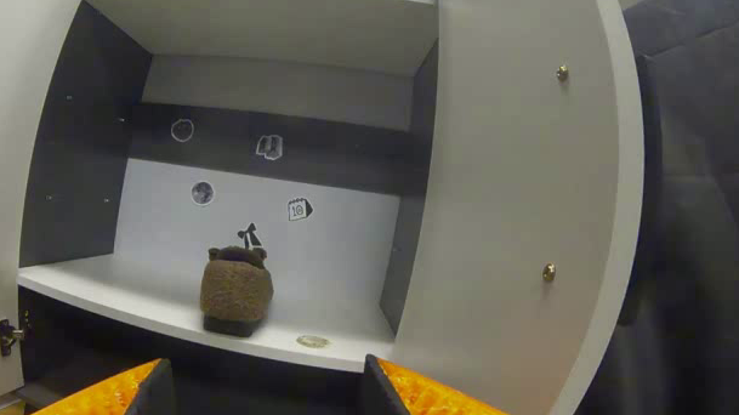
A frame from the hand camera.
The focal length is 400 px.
From where the picture was taken, the point at (314,386) is about 58.2cm away.
Relative to the camera, the point at (328,299) sits at a depth of 63.3cm.
From the viewpoint of this photo, the point at (271,210) is 62.6cm away.
Seen from the camera, the point at (350,29) lies at a depth of 48.8cm.
Looking through the camera, the point at (219,3) is about 41.4cm away.
The point at (527,286) sits 16.6cm from the camera.
distance from the point at (271,210) to the point at (314,386) is roughly 34.6cm
